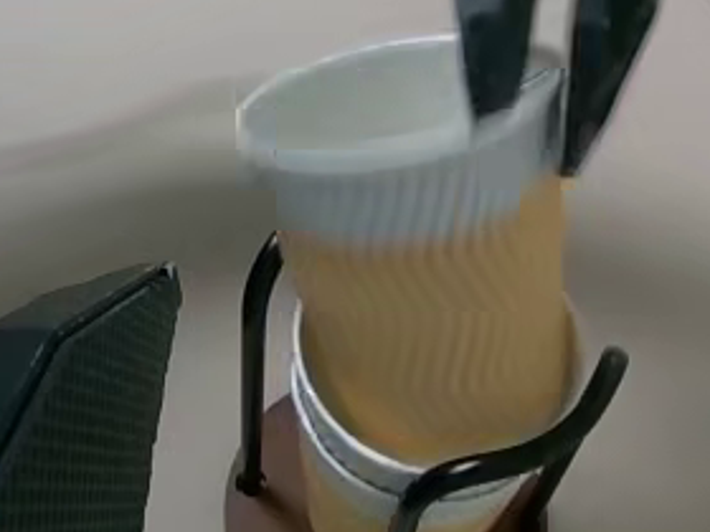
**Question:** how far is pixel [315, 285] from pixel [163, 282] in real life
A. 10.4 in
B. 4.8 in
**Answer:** B.

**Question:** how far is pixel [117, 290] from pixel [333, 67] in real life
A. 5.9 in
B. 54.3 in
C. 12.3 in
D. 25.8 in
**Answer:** A.

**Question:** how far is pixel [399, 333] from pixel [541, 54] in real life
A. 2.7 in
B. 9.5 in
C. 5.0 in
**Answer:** A.

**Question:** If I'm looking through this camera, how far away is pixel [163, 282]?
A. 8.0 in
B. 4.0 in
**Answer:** B.

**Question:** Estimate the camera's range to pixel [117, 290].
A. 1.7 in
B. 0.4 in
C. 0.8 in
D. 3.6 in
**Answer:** D.

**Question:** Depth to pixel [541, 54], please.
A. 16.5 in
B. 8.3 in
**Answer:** B.

